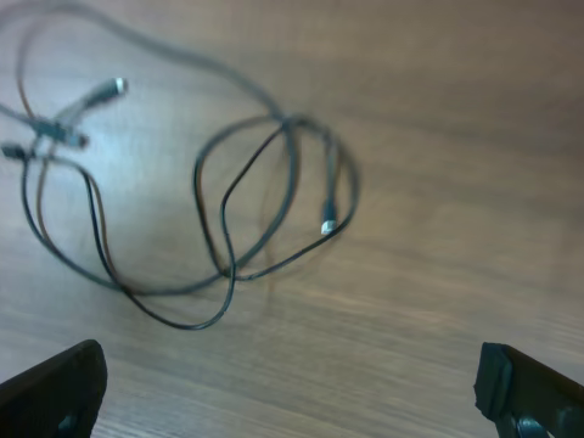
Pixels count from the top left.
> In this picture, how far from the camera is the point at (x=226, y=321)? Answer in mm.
315 mm.
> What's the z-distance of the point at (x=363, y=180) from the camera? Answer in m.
0.315 m.
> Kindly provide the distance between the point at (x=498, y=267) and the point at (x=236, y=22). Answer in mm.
299 mm.
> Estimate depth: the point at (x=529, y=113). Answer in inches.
12.0 in.
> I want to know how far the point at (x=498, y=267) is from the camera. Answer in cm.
29.2 cm.
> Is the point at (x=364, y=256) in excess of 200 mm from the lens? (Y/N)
Y.
